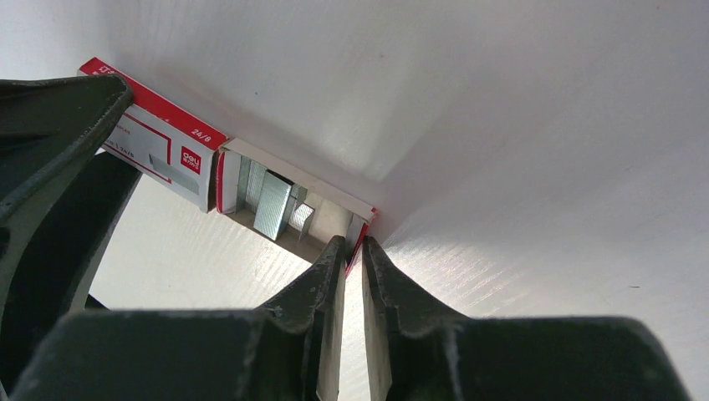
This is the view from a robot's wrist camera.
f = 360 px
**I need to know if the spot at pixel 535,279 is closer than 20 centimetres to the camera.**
yes

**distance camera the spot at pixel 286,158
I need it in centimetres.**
The spot at pixel 286,158 has a depth from the camera of 14.4 centimetres.

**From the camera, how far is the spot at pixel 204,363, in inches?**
In camera coordinates, the spot at pixel 204,363 has a depth of 1.2 inches.

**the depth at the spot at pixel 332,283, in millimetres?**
In camera coordinates, the spot at pixel 332,283 has a depth of 94 millimetres.

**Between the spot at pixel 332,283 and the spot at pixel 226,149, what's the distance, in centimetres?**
Straight-line distance, the spot at pixel 332,283 to the spot at pixel 226,149: 7.9 centimetres.

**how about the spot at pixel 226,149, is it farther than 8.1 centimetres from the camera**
yes

